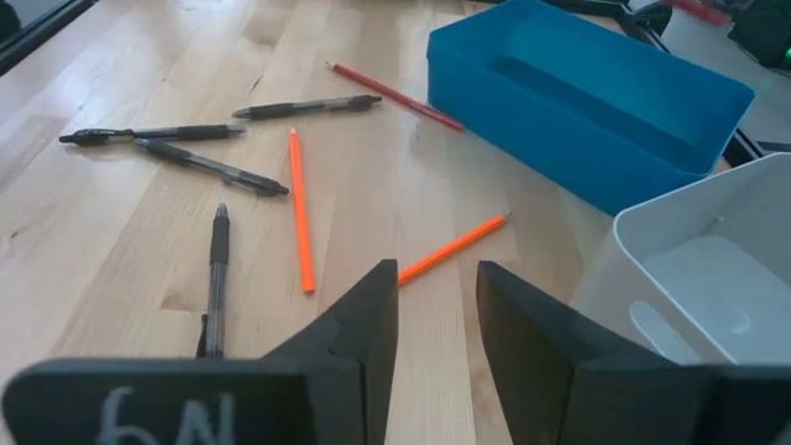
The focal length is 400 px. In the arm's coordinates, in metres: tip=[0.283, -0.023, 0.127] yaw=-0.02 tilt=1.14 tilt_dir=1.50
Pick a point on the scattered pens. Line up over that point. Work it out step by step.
Scattered pens: pixel (211, 163)
Spot straight below the gripper: (384, 443)
Error right in the image ≈ -0.144 m
Error up in the image ≈ 0.193 m
Image right, in the arm's axes = (cos(yaw), sin(yaw)) = (cos(-0.02), sin(-0.02)) = (1.000, -0.020)
Image up, in the arm's axes = (-sin(yaw), cos(yaw)) = (0.020, 1.000)
Move = error right × image right + error up × image up = -0.144 × (1.000, -0.020) + 0.193 × (0.020, 1.000) = (-0.140, 0.196) m
New position = tip + move = (0.283, -0.023) + (-0.140, 0.196) = (0.143, 0.173) m
Distance to move = √((-0.140)² + 0.196²) = 0.241 m
Lined up before the move (within 0.02 m)? 0.241 ≥ 0.02, so no
